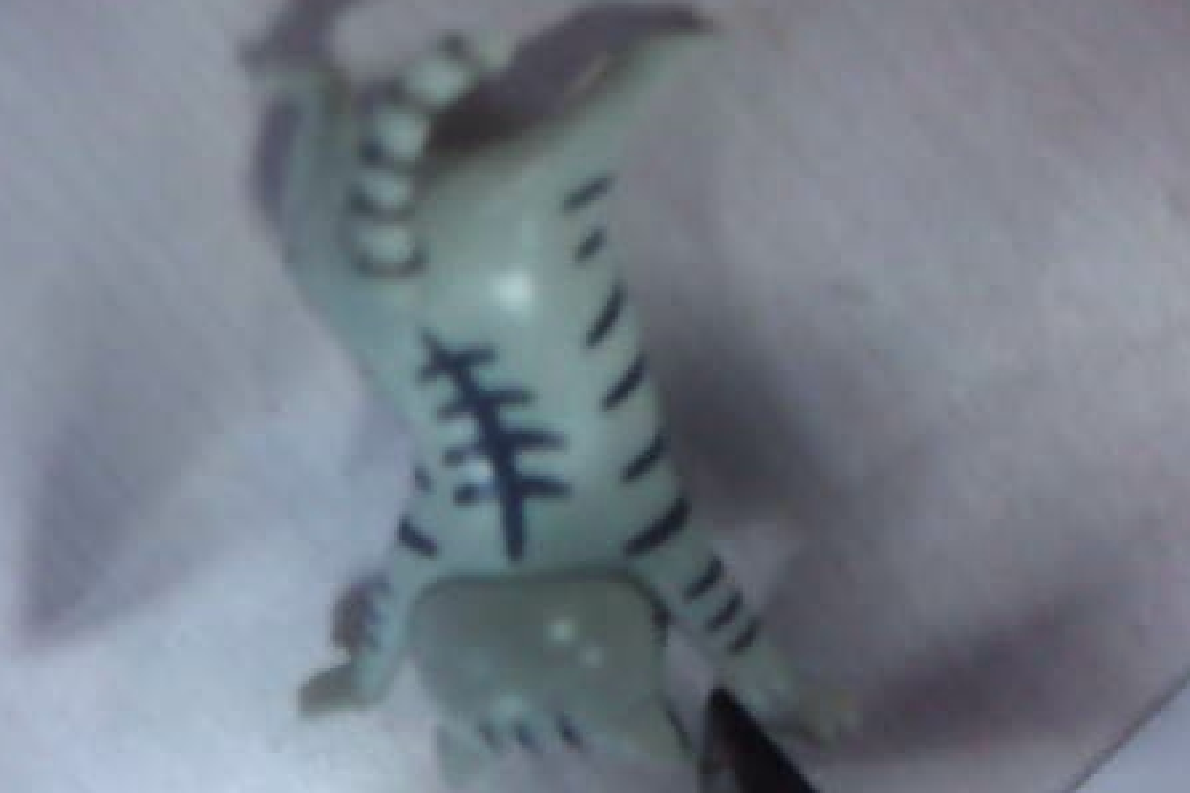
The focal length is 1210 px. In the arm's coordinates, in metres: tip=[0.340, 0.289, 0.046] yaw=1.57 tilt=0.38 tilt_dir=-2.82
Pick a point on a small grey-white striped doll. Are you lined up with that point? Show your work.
Small grey-white striped doll: at (504, 456)
Where the gripper would land: (357, 664)
Gap right in the image: about 0.013 m
Gap up in the image: about 0.024 m
Image right, in the arm's axes = (cos(yaw), sin(yaw)) = (cos(1.57), sin(1.57)) = (0.001, 1.000)
Image up, in the arm's axes = (-sin(yaw), cos(yaw)) = (-1.000, 0.001)
Move = gap right * image right + gap up * image up = 0.013 * (0.001, 1.000) + 0.024 * (-1.000, 0.001) = (-0.024, 0.013) m
Goal = tip + move = (0.340, 0.289) + (-0.024, 0.013) = (0.316, 0.302) m
Distance to move = sqrt((-0.024)^2 + 0.013^2) = 0.027 m
Lined up (within 0.02 m)? 0.027 >= 0.02, so no
